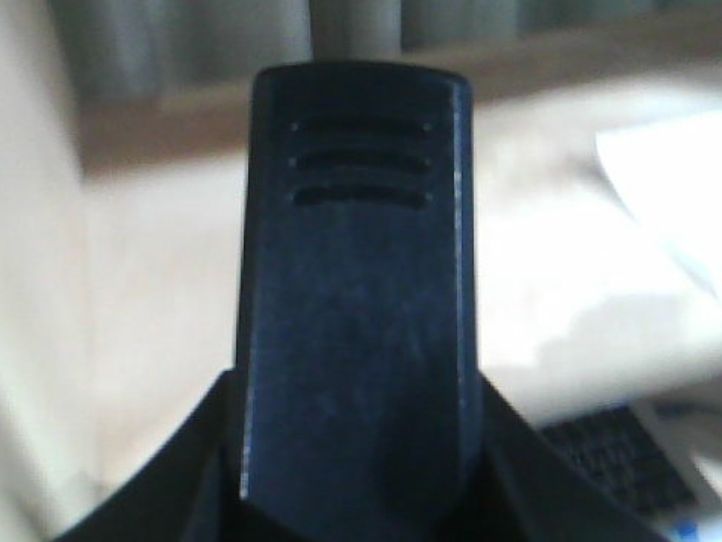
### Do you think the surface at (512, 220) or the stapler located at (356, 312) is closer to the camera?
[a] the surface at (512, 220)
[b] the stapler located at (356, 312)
[b]

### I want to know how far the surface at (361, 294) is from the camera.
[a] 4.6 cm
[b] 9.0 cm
[b]

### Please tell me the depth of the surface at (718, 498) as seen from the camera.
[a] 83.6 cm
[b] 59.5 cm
[b]

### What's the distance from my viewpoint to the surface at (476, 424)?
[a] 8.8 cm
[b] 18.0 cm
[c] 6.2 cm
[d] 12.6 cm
[a]

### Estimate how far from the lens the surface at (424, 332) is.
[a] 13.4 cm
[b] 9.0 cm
[b]

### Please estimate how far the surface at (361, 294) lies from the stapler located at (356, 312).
0.2 cm

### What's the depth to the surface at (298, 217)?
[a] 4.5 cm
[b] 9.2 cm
[b]

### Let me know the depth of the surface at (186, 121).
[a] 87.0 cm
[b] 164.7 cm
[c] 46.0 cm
[c]

